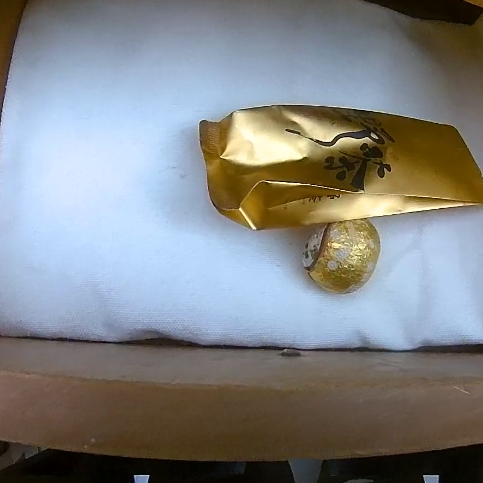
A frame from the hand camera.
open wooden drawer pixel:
(285, 399)
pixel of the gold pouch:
(339, 170)
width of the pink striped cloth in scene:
Not in this picture
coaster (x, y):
Not in frame
